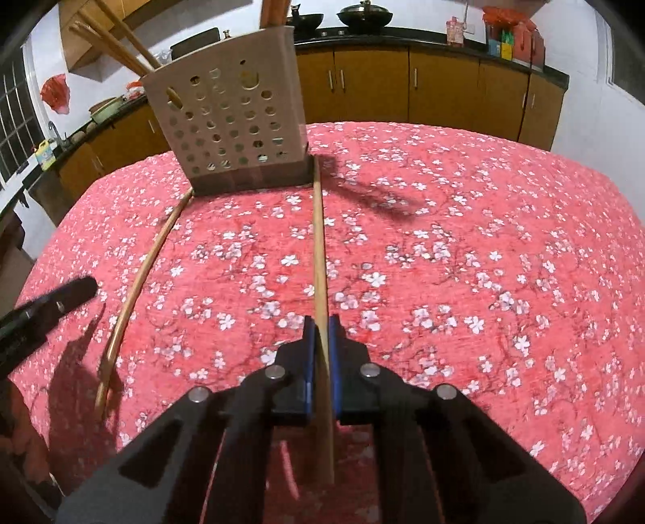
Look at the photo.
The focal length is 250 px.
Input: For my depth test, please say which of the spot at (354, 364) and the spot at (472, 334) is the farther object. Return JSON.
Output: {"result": "spot at (472, 334)"}
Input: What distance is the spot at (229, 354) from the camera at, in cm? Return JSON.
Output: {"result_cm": 12.4}
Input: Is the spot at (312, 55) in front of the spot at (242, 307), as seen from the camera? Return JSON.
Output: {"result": false}
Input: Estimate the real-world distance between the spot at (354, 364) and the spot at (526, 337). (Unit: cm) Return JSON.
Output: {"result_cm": 11.3}
